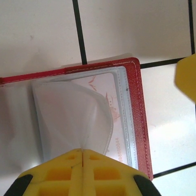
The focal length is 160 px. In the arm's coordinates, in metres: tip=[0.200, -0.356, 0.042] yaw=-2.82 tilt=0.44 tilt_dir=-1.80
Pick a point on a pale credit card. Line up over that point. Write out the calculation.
Pale credit card: pixel (121, 135)
Spot straight below the gripper: (74, 144)
Error right in the picture: about 0.041 m
Error up in the picture: about 0.000 m
Picture right, in the arm's axes = (cos(yaw), sin(yaw)) = (cos(-2.82), sin(-2.82)) = (-0.949, -0.316)
Picture up, in the arm's axes = (-sin(yaw), cos(yaw)) = (0.316, -0.949)
Move = error right * picture right + error up * picture up = 0.041 * (-0.949, -0.316) + 0.000 * (0.316, -0.949) = (-0.039, -0.013) m
New position = tip + move = (0.200, -0.356) + (-0.039, -0.013) = (0.161, -0.369) m
Distance to move = sqrt((-0.039)^2 + (-0.013)^2) = 0.041 m
Lined up before the move (within 0.02 m)? 0.041 >= 0.02, so no
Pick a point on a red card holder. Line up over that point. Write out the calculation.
Red card holder: pixel (143, 118)
Spot straight below the gripper: (74, 144)
Error right in the picture: about 0.061 m
Error up in the picture: about 0.013 m
Picture right, in the arm's axes = (cos(yaw), sin(yaw)) = (cos(-2.82), sin(-2.82)) = (-0.949, -0.316)
Picture up, in the arm's axes = (-sin(yaw), cos(yaw)) = (0.316, -0.949)
Move = error right * picture right + error up * picture up = 0.061 * (-0.949, -0.316) + 0.013 * (0.316, -0.949) = (-0.054, -0.032) m
New position = tip + move = (0.200, -0.356) + (-0.054, -0.032) = (0.146, -0.388) m
Distance to move = sqrt((-0.054)^2 + (-0.032)^2) = 0.063 m
Lined up before the move (within 0.02 m)? 0.063 >= 0.02, so no
